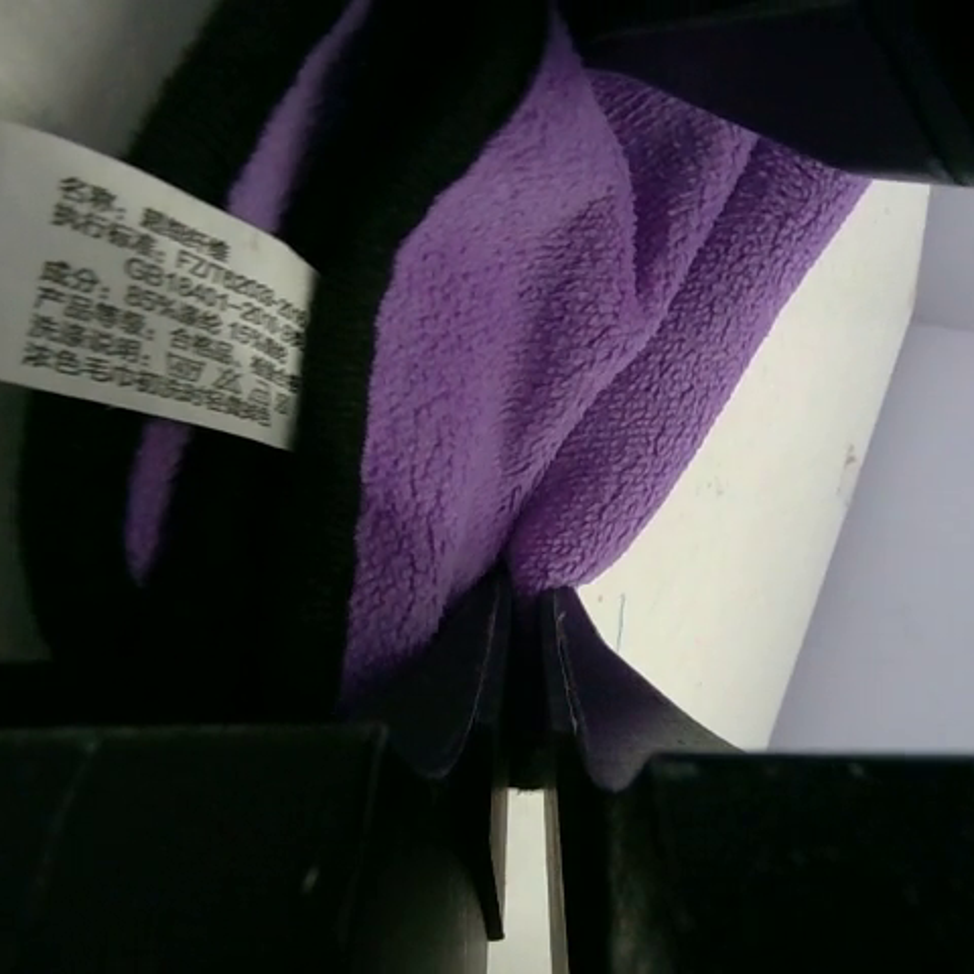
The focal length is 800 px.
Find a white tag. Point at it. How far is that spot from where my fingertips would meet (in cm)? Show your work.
Where the fingertips would meet: at (524, 595), depth ≈ 14.9 cm
White tag: at (116, 293), depth ≈ 7.4 cm
Ahead = object depth − fingertip depth = 7.4 − 14.9 = -7.5 cm
Right of the fingertips ≈ -3.7 cm
Down from the fingertips ≈ -3.7 cm
Total distance = √(ahead² + right² + down²) = √((-7.5)² + (-3.7)² + (-3.7)²) = 9.1 cm
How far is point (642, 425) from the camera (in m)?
0.14
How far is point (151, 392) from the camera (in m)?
0.08
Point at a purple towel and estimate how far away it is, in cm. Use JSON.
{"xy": [589, 289], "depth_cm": 12.5}
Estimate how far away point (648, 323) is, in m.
0.13
